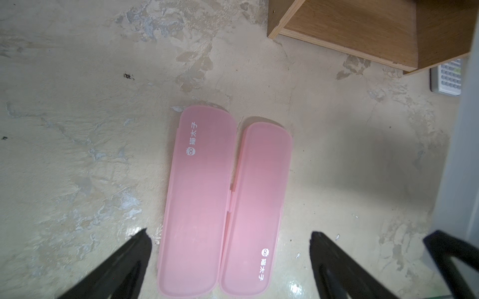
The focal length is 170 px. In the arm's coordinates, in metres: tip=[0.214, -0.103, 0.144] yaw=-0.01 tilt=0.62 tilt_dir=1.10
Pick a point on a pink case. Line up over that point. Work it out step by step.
Pink case: at (200, 175)
Spot straight below the gripper: (204, 197)
Gap right in the image ~ -0.006 m
Gap up in the image ~ 0.026 m
Image right, in the arm's axes = (cos(yaw), sin(yaw)) = (cos(-0.01), sin(-0.01)) = (1.000, -0.010)
Image up, in the arm's axes = (-sin(yaw), cos(yaw)) = (0.010, 1.000)
Move = gap right * image right + gap up * image up = -0.006 * (1.000, -0.010) + 0.026 * (0.010, 1.000) = (-0.006, 0.026) m
New position = tip + move = (0.214, -0.103) + (-0.006, 0.026) = (0.208, -0.077) m
Distance to move = sqrt((-0.006)**2 + 0.026**2) = 0.027 m
Already lined up (within 0.02 m)? 0.027 >= 0.02, so no
